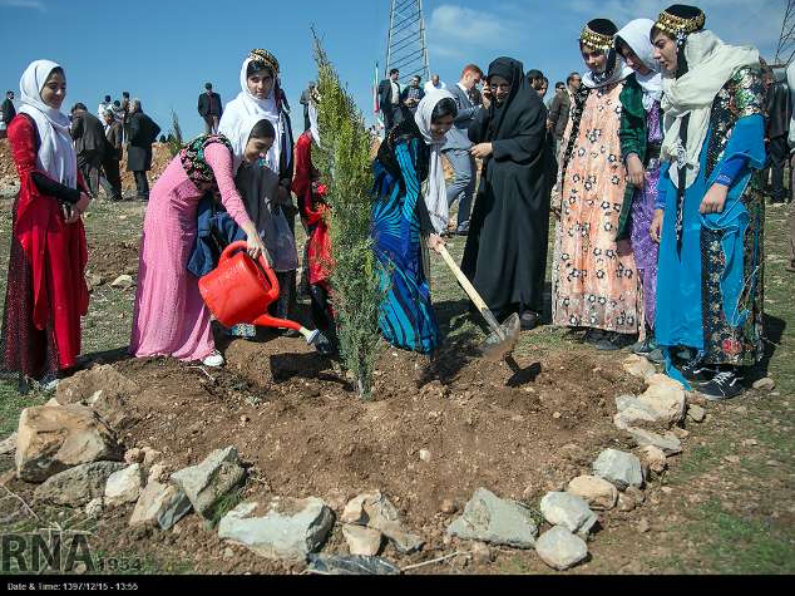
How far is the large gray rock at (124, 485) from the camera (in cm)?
286.9
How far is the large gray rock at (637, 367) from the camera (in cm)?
384.4
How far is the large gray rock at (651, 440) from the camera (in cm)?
312.6
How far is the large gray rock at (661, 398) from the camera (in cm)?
331.4
